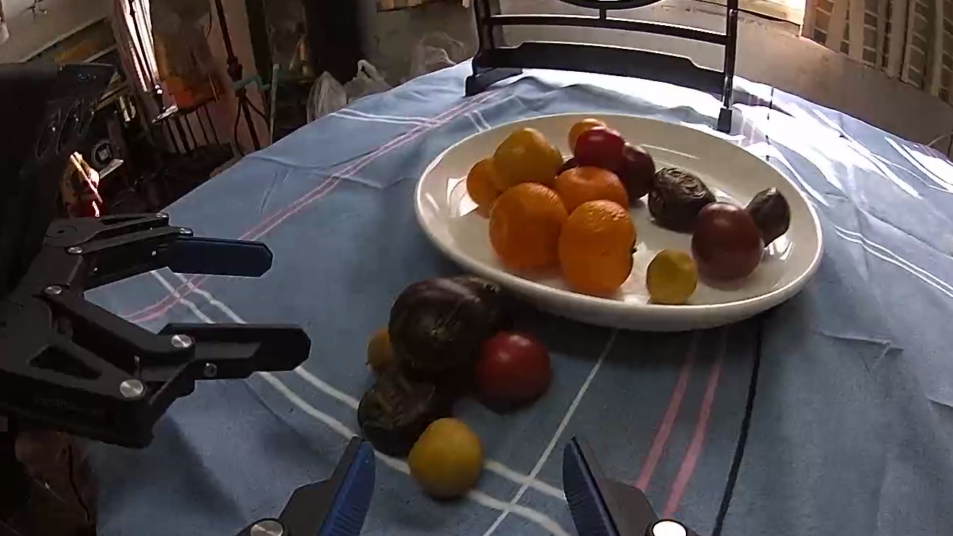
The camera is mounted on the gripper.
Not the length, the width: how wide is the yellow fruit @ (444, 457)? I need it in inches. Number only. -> 1.0
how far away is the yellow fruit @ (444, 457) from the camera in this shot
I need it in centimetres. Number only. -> 14.4
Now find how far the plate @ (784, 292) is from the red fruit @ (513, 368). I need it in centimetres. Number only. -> 12.7
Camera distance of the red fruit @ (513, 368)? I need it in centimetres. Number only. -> 16.5
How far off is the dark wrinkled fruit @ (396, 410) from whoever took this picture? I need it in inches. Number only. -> 6.5
